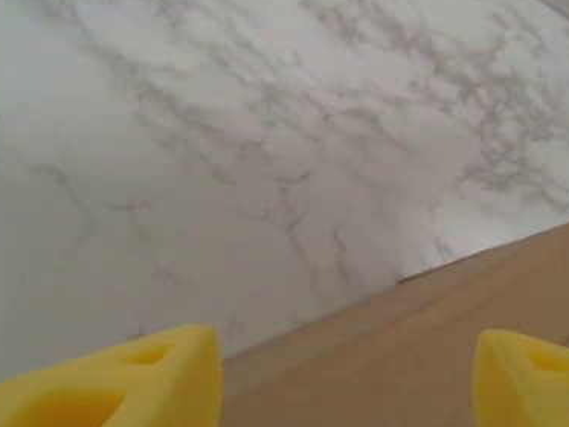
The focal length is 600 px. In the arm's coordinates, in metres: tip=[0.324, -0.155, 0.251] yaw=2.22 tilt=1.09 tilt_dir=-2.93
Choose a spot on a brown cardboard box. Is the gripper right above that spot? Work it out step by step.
Brown cardboard box: pixel (470, 314)
Spot straight below the gripper: (15, 402)
Offset right in the image ≈ 0.117 m
Offset up in the image ≈ 0.032 m
Image right, in the arm's axes = (cos(yaw), sin(yaw)) = (cos(2.22), sin(2.22)) = (-0.605, 0.797)
Image up, in the arm's axes = (-sin(yaw), cos(yaw)) = (-0.797, -0.605)
Move = offset right * image right + offset up * image up = 0.117 * (-0.605, 0.797) + 0.032 * (-0.797, -0.605) = (-0.096, 0.074) m
Goal = tip + move = (0.324, -0.155) + (-0.096, 0.074) = (0.228, -0.081) m
Distance to move = sqrt((-0.096)^2 + 0.074^2) = 0.121 m
Lined up (within 0.02 m)? 0.121 >= 0.02, so no
